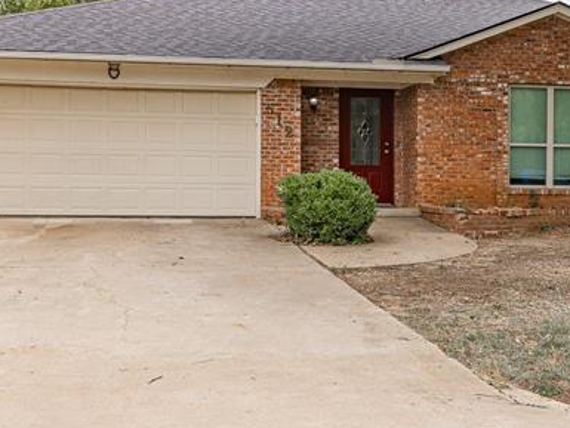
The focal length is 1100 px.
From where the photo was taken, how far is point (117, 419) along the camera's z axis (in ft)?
22.8

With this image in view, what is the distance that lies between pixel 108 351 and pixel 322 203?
6.37 meters

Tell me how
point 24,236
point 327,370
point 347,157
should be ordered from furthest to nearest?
point 347,157, point 24,236, point 327,370

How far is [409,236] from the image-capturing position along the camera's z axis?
1595 cm

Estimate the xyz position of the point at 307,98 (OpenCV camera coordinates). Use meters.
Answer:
(0.39, -1.94, 18.73)

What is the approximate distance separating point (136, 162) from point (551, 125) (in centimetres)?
686

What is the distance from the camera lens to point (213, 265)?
1337cm

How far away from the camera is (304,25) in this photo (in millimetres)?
19934

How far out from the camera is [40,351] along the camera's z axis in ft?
29.5

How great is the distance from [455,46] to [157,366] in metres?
10.8

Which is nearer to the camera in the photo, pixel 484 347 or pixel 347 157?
pixel 484 347

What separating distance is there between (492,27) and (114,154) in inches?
252

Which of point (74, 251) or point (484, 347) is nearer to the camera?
point (484, 347)

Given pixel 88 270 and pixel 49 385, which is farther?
pixel 88 270

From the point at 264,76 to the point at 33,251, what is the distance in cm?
512

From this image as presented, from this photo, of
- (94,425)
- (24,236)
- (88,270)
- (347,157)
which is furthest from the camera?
(347,157)

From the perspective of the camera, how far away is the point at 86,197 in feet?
58.8

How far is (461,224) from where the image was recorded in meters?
16.8

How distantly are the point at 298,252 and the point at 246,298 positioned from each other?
3282 millimetres

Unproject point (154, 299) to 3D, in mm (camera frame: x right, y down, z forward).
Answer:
(-1272, 855, 11255)

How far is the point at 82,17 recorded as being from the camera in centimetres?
1938

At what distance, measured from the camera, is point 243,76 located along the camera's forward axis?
58.9ft

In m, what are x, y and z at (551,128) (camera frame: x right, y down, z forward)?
(4.51, -1.47, 18.36)
